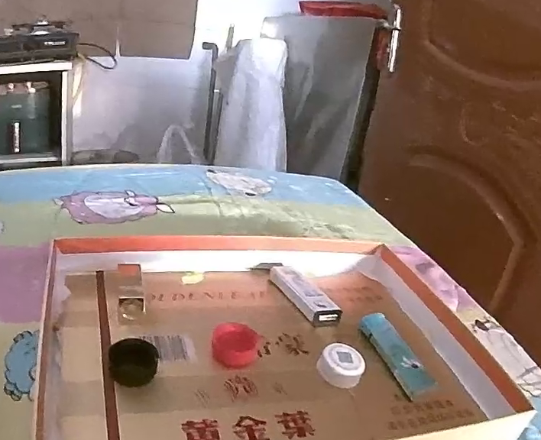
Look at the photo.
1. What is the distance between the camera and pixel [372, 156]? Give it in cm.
~126 centimetres.
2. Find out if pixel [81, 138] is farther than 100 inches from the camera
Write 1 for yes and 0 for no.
0
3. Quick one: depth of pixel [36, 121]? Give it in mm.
~1598 millimetres.
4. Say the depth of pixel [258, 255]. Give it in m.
~0.41 metres.
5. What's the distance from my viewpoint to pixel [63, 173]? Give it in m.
~0.61 metres.
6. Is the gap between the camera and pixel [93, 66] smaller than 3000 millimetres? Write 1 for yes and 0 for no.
1
